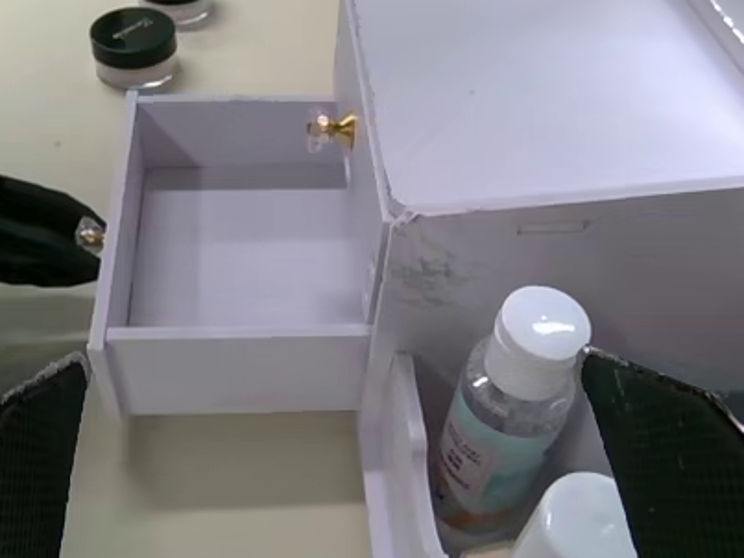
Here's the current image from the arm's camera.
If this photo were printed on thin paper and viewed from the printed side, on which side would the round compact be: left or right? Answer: Left
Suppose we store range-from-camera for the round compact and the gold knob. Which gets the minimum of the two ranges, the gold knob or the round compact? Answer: The gold knob
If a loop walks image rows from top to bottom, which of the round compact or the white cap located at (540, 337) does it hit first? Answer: The round compact
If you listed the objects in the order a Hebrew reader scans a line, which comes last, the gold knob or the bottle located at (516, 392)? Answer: The gold knob
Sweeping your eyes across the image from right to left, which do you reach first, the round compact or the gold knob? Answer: The gold knob
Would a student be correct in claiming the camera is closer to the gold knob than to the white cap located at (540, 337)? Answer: No
